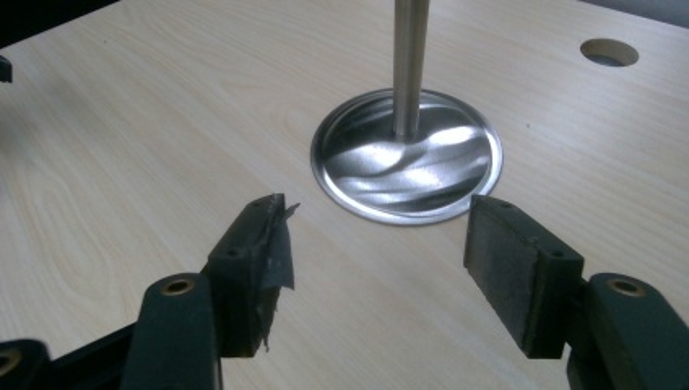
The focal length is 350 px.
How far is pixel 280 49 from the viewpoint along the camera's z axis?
0.372 m

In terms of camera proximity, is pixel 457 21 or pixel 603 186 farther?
pixel 457 21

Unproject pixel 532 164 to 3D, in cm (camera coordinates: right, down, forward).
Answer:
(13.7, -2.2, 25.5)

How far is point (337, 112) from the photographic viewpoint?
295mm

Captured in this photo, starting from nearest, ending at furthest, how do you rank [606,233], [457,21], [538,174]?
[606,233]
[538,174]
[457,21]

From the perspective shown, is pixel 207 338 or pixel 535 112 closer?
pixel 207 338

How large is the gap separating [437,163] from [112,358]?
9.12 inches

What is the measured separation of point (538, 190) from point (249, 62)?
29.4 cm

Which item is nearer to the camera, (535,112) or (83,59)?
(535,112)

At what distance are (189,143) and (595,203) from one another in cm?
31.1

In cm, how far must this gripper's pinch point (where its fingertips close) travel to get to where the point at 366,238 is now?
12.3

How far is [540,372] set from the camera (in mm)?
179

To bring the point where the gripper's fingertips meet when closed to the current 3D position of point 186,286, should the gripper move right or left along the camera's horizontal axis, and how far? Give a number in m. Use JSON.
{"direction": "left", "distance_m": 0.038}

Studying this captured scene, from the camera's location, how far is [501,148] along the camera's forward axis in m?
0.261

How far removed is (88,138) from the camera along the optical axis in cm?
31.9

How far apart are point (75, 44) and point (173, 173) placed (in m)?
0.279

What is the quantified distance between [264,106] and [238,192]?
0.096 metres

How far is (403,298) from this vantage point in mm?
208

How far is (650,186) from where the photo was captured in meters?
0.236

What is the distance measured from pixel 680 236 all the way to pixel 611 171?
55 millimetres

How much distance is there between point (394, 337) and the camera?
0.196 metres

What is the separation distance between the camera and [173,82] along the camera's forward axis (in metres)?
0.357

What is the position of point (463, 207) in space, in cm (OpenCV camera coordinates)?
(8.0, 0.8, 23.6)

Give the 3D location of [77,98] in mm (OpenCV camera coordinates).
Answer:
(-271, -98, 357)

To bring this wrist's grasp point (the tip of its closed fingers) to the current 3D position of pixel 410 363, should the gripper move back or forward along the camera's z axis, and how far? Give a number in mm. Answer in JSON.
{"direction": "forward", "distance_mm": 75}

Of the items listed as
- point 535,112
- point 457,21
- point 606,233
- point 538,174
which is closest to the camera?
point 606,233

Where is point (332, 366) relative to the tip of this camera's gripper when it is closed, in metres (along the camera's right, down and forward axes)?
(-0.015, 0.086, 0.078)
